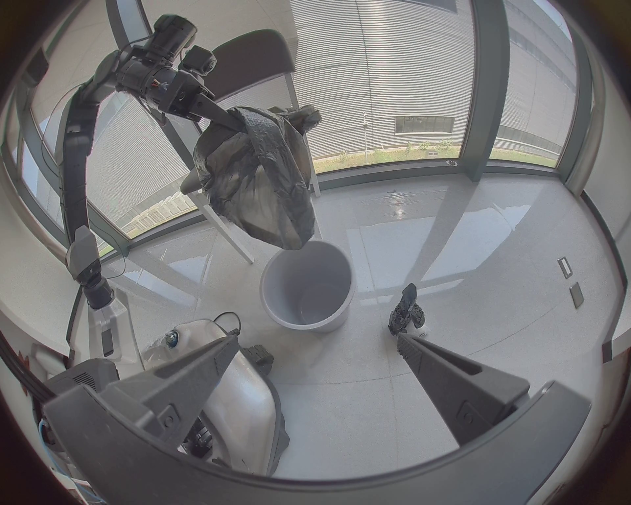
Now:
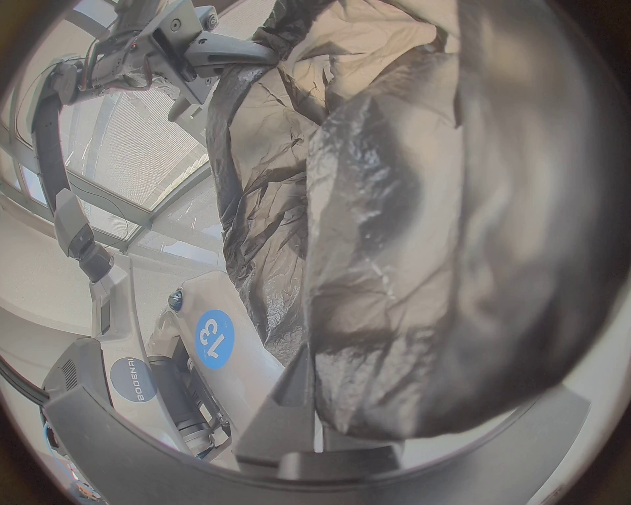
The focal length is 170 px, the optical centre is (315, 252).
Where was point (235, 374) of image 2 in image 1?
[218, 398]
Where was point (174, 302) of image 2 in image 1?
[170, 340]
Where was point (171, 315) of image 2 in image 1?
[163, 350]
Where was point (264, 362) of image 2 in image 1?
[240, 390]
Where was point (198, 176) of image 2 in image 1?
[183, 221]
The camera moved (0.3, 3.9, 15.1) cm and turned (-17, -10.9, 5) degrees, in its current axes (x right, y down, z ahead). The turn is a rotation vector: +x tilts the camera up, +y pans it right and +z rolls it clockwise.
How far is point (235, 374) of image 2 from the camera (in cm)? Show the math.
Same point in image 1: (218, 398)
Lens distortion: too large to triangulate
Estimated depth ~ 19.9 cm
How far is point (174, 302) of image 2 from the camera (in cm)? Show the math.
Same point in image 1: (170, 340)
Lens distortion: too large to triangulate
Estimated depth ~ 27.2 cm
